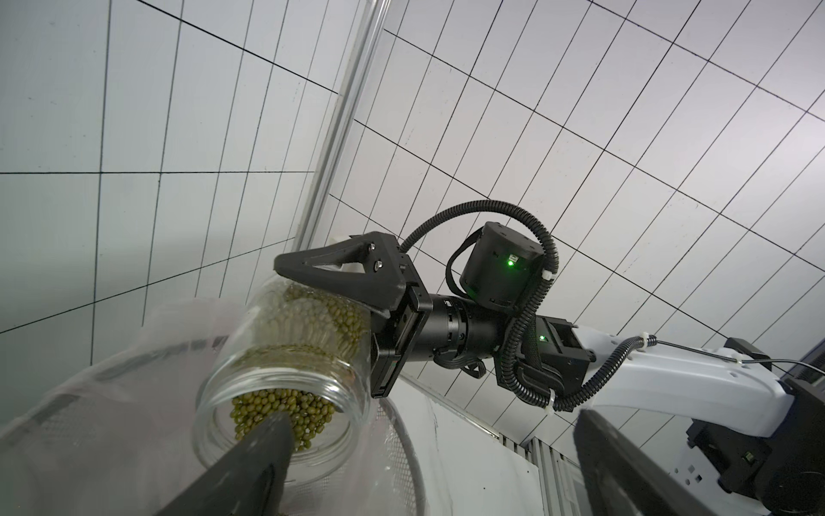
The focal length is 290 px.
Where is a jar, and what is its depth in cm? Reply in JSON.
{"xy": [299, 342], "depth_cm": 14.9}
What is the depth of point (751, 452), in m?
0.276
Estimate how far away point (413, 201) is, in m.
0.623
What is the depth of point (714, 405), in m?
0.258
